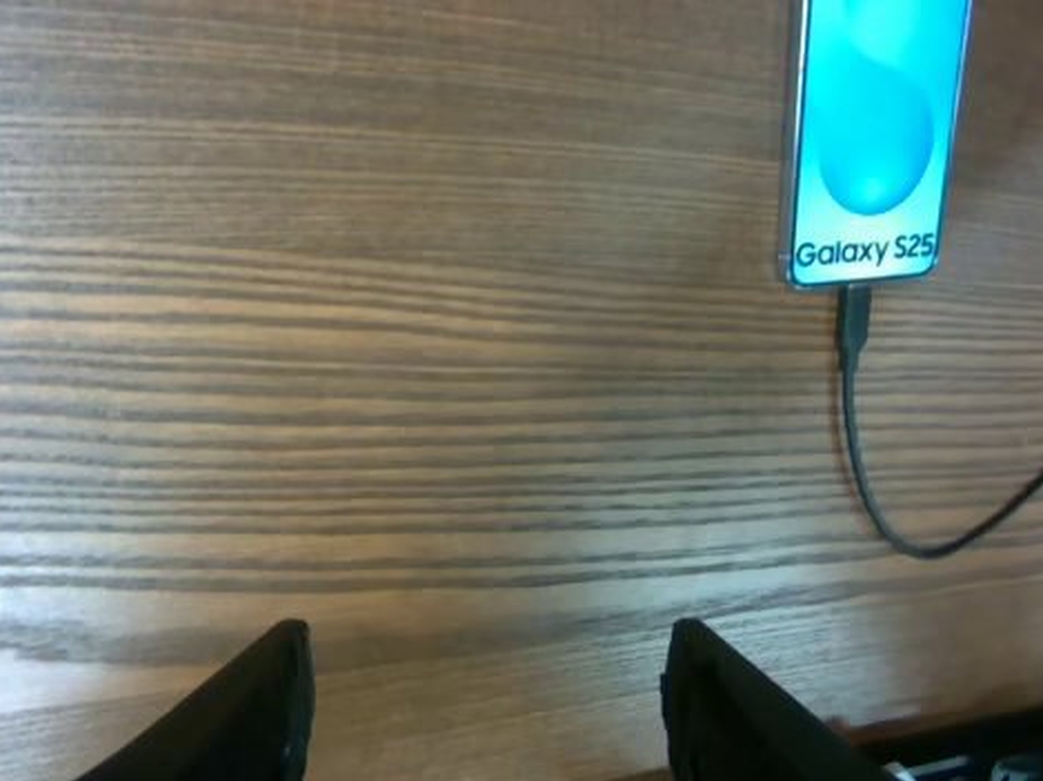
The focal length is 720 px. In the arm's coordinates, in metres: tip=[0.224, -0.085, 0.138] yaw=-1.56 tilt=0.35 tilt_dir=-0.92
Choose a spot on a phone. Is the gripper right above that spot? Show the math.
Phone: pixel (877, 47)
Where the gripper would land: (360, 394)
Error right in the image ≈ 0.183 m
Error up in the image ≈ 0.117 m
Image right, in the arm's axes = (cos(yaw), sin(yaw)) = (cos(-1.56), sin(-1.56)) = (0.011, -1.000)
Image up, in the arm's axes = (-sin(yaw), cos(yaw)) = (1.000, 0.011)
Move = error right * image right + error up * image up = 0.183 * (0.011, -1.000) + 0.117 * (1.000, 0.011) = (0.119, -0.182) m
Target = tip + move = (0.224, -0.085) + (0.119, -0.182) = (0.343, -0.267) m
Length of the move = sqrt(0.119^2 + (-0.182)^2) = 0.217 m
Lined up (within 0.02 m)? 0.217 >= 0.02, so no
